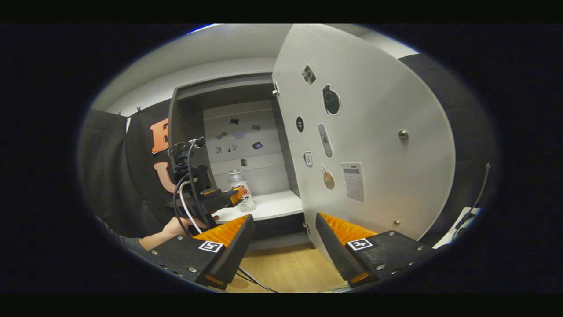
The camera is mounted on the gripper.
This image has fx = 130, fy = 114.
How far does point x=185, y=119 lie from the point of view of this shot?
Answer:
Approx. 37.9 cm.
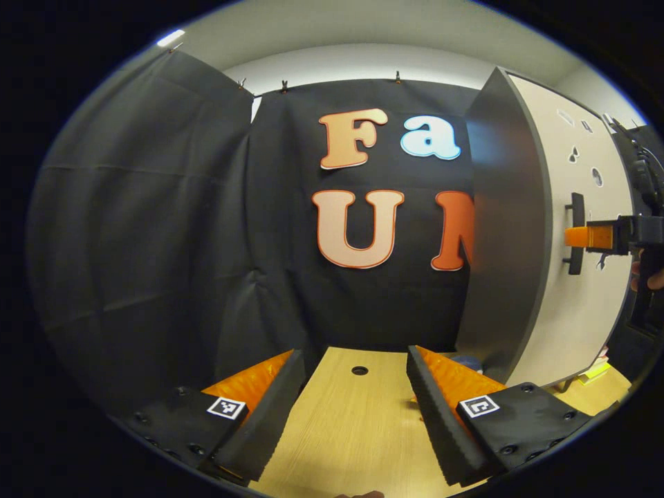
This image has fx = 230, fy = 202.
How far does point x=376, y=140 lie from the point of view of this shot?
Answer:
Approx. 75.7 cm.
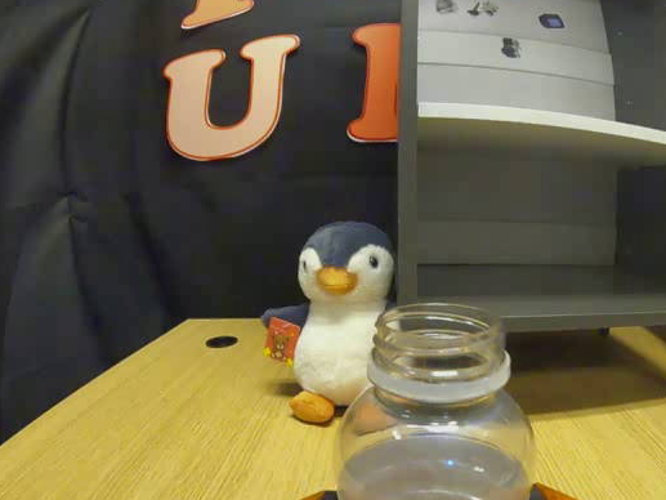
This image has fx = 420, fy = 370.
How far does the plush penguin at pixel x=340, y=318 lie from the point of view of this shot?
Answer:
Approx. 42.1 cm.
